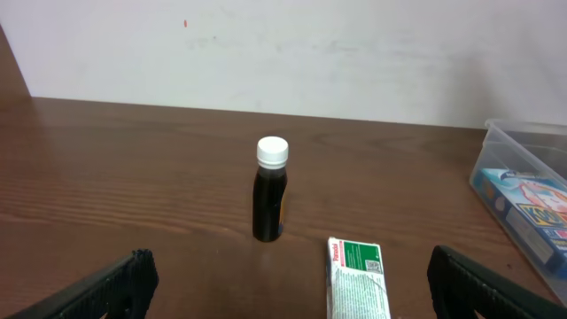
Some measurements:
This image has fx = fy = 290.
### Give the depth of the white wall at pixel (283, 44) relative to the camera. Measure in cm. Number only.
54.7

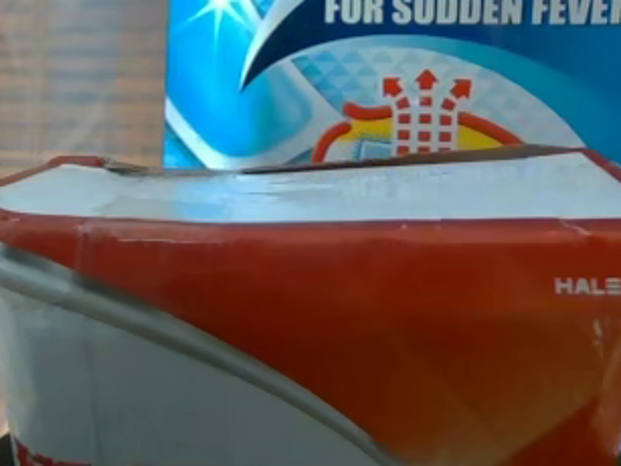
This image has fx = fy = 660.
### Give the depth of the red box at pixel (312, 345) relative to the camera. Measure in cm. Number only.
6.2

